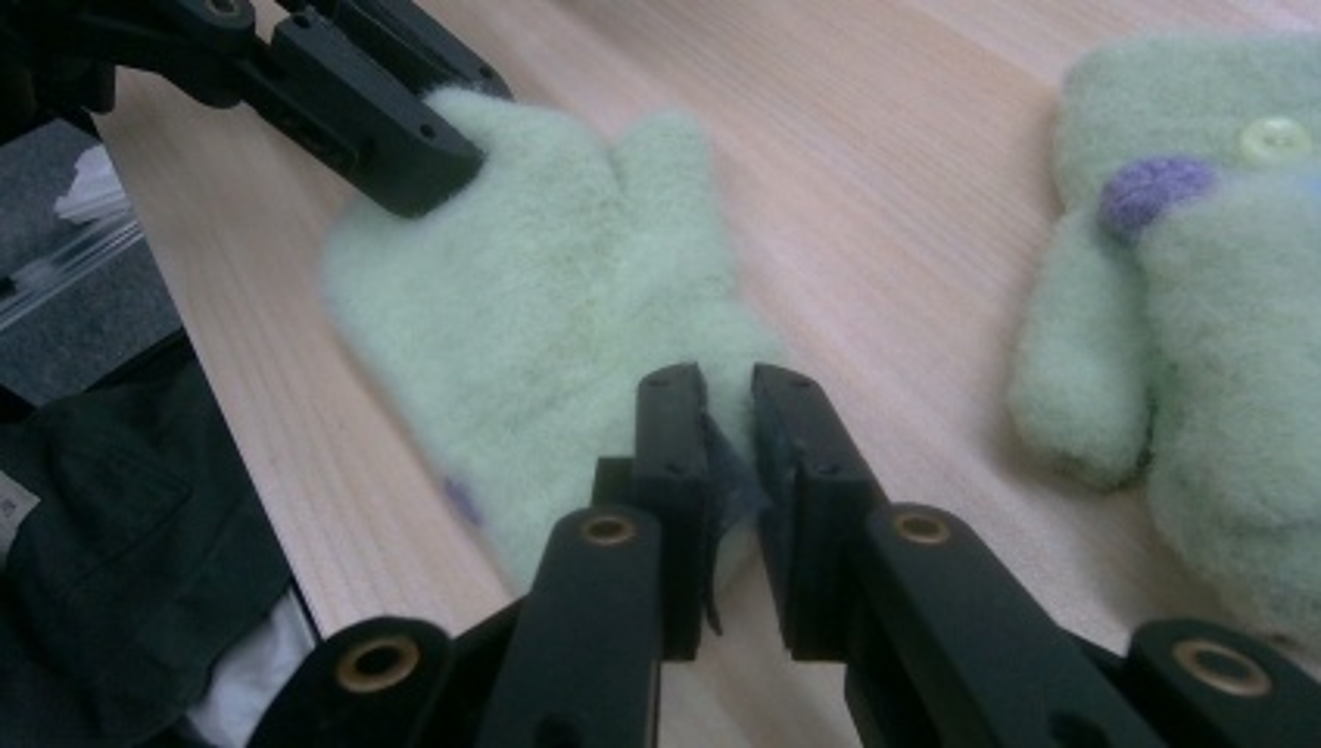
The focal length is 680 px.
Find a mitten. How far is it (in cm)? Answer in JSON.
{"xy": [546, 294], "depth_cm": 10.1}
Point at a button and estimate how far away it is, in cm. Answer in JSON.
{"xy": [1275, 141], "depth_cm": 11.6}
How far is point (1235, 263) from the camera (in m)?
0.099
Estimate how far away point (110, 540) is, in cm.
23.6
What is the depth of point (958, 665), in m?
0.050
